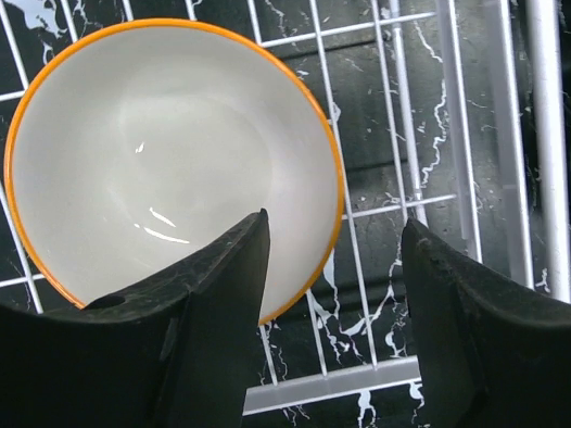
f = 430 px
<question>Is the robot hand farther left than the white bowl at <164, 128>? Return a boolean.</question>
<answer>false</answer>
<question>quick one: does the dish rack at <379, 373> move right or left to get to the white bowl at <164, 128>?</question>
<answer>left</answer>
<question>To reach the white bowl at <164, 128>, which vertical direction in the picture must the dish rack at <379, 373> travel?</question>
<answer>up</answer>
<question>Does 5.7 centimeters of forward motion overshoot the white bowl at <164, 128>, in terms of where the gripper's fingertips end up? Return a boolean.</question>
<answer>true</answer>
